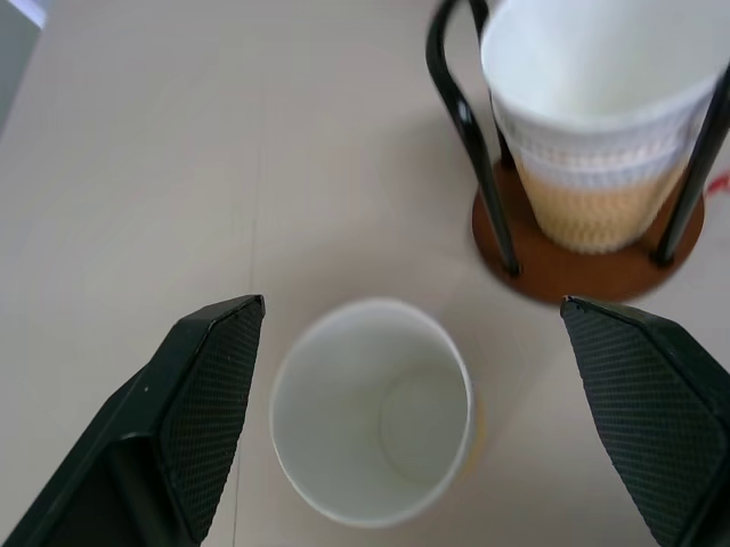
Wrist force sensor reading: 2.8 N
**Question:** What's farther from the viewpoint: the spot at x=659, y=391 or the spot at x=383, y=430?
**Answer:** The spot at x=383, y=430

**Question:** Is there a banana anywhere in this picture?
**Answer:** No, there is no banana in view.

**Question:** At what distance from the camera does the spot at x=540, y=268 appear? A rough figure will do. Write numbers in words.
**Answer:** Twenty-two centimetres

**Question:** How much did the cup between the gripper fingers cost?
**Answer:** I can't tell what the cup cost from a photo.

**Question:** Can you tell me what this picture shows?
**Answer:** Two dark gripper fingers reach over a pale surface where one white cup stands between them and another cup sits in a holder with black bars and a round brown base.

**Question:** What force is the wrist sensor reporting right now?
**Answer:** The wrist force sensor is reporting 2.8 N.

